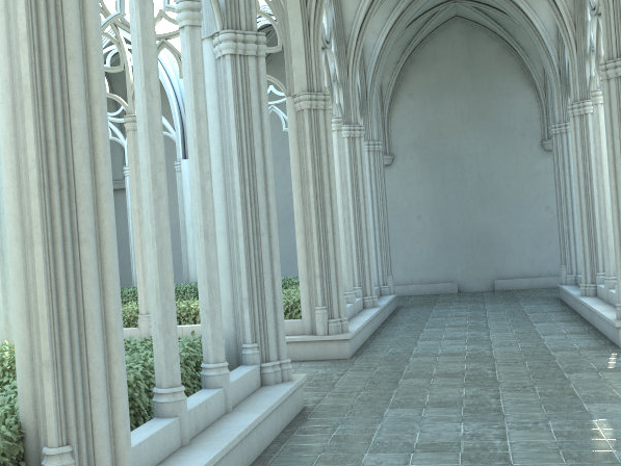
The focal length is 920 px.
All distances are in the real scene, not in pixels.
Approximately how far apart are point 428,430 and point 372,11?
39.4 ft

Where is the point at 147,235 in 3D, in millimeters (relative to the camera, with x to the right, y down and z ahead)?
(-1244, 20, 6960)

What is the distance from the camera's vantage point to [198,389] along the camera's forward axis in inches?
347

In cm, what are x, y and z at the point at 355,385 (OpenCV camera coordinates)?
(55, 188, 1144)

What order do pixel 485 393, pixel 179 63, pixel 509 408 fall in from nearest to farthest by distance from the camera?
1. pixel 509 408
2. pixel 485 393
3. pixel 179 63

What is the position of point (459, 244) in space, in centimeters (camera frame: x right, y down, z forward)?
(419, 34, 2653)

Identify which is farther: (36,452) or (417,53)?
(417,53)

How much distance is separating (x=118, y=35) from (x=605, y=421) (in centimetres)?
994

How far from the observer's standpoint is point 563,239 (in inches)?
850

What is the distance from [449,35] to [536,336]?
13.4 metres

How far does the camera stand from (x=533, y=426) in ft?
28.0

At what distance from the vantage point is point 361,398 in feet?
34.4

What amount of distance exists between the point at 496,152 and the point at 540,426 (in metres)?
18.5

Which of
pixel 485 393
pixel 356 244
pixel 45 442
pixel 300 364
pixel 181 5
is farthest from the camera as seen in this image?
pixel 356 244

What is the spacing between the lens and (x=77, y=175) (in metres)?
5.16

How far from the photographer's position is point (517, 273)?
26260 mm

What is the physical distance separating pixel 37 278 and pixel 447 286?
22138 mm

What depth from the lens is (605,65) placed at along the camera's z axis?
1362cm

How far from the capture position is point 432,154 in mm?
26638

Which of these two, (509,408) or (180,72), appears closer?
(509,408)

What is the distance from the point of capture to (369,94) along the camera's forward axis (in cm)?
2213

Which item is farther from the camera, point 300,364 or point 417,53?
point 417,53

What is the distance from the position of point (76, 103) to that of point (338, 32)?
45.4 ft
